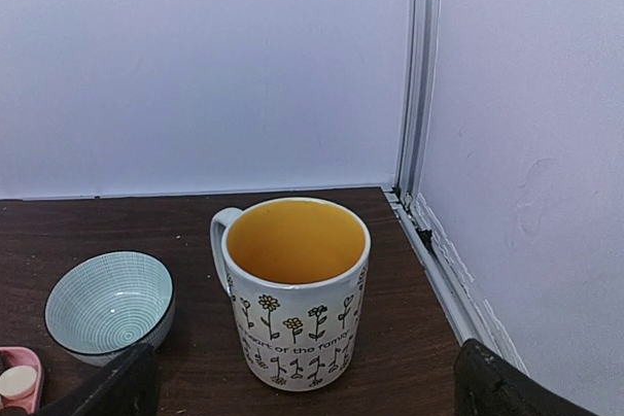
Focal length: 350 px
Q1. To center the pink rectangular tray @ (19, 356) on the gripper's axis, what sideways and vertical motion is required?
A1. Adjust 24.9 centimetres to the left and 14.0 centimetres down.

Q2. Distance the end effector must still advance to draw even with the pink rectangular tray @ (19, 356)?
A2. 6.7 centimetres forward.

